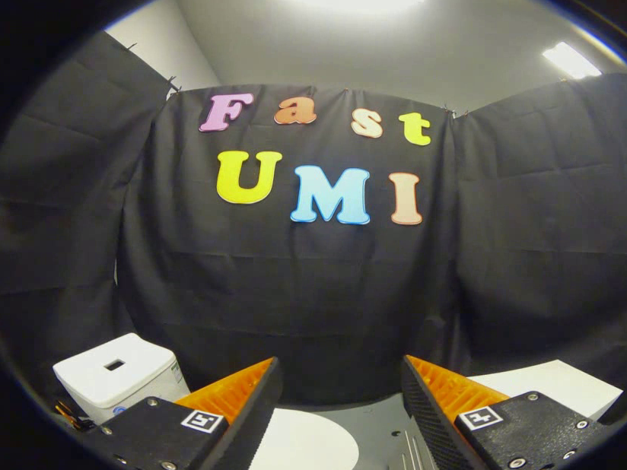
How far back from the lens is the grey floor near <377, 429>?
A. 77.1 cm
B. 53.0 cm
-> A
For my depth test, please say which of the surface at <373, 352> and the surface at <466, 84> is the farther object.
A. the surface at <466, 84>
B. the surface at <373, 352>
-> A
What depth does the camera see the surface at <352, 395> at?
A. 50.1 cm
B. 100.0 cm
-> B
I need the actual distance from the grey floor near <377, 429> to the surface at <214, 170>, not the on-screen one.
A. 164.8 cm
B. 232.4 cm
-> A
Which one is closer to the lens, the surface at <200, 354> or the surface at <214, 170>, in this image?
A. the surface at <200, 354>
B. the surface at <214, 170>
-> A
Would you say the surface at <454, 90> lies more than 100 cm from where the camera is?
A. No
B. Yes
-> B
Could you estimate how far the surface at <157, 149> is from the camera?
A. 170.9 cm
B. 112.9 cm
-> B
